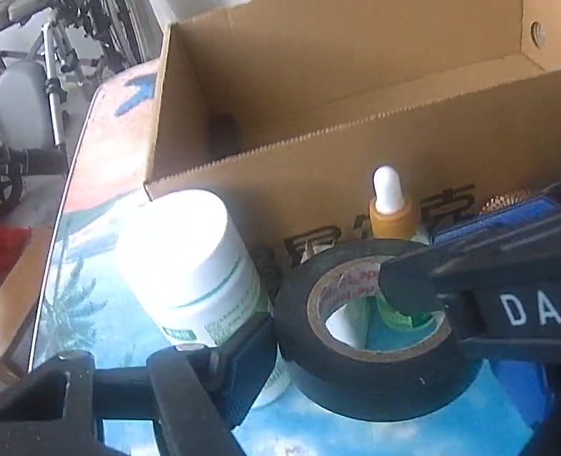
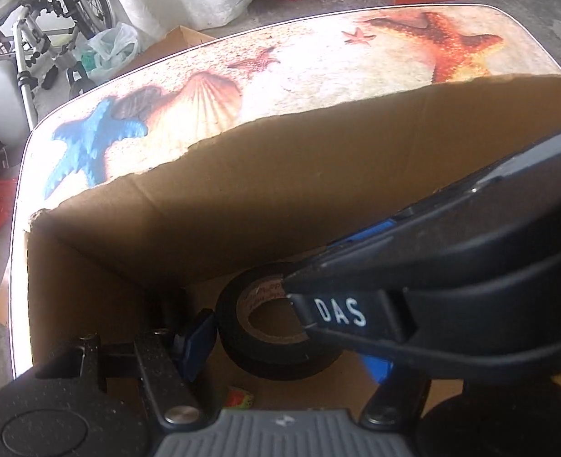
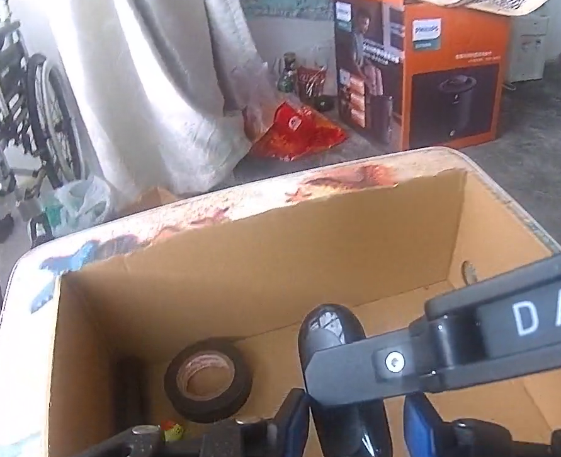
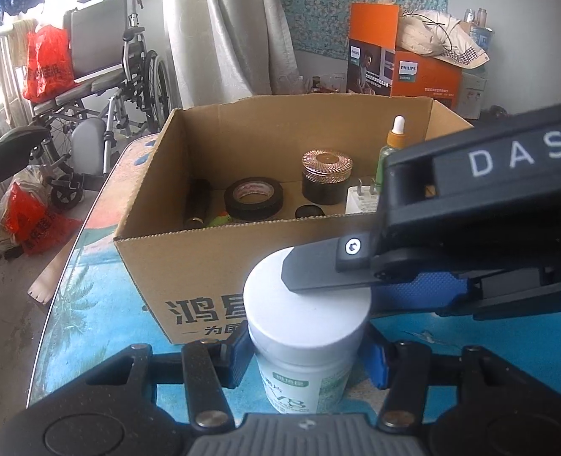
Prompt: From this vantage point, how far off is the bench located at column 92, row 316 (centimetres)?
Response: Around 25.2 centimetres

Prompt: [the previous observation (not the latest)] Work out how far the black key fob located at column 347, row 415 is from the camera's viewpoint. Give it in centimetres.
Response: Around 12.7 centimetres

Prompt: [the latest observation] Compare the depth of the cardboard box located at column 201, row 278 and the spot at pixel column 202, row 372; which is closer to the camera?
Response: The spot at pixel column 202, row 372

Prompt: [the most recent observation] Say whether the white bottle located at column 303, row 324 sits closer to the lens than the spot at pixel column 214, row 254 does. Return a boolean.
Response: True

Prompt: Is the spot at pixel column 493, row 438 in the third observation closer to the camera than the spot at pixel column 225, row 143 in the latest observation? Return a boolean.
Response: True

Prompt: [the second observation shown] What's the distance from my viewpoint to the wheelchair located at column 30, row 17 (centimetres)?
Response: Around 60.5 centimetres

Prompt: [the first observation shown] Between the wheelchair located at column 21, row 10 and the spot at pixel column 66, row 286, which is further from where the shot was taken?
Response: The wheelchair located at column 21, row 10

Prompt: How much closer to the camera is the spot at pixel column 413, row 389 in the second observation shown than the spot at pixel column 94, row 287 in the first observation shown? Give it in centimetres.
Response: 31.0 centimetres

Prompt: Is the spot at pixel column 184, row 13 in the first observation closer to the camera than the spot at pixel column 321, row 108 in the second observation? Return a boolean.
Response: False

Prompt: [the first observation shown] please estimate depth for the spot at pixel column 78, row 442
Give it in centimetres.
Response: Around 7.1 centimetres

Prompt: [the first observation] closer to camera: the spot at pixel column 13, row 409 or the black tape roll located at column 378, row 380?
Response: The spot at pixel column 13, row 409

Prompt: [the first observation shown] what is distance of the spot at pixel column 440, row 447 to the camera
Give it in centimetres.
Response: Around 22.5 centimetres

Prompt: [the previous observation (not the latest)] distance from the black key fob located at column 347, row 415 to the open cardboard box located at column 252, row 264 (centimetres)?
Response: Around 22.8 centimetres

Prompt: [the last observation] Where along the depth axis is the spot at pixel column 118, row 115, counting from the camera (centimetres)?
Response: Around 102.6 centimetres

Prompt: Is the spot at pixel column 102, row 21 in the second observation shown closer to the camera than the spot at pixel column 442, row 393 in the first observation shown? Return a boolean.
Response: False

